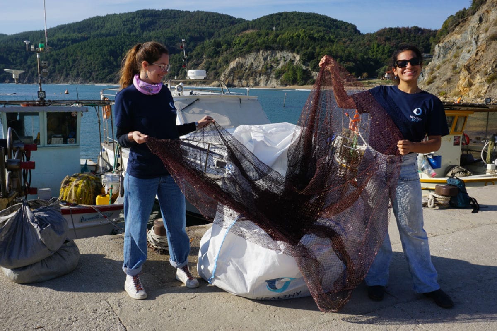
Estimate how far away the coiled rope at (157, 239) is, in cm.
421.9
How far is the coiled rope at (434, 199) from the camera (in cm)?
591.8
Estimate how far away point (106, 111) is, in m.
11.41
